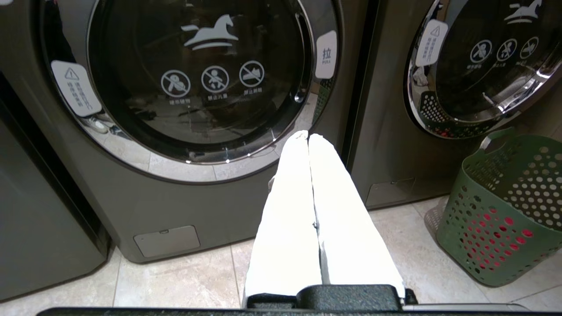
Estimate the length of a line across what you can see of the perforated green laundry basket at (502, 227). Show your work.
True size ≈ 47.6 cm
Opposite edges: (483, 283), (536, 135)
Size in the image = √((536 − 483)² + (283 − 135)²) = 157 px
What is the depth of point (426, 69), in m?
0.678
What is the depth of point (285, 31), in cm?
55.7
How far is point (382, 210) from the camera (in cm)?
103.4
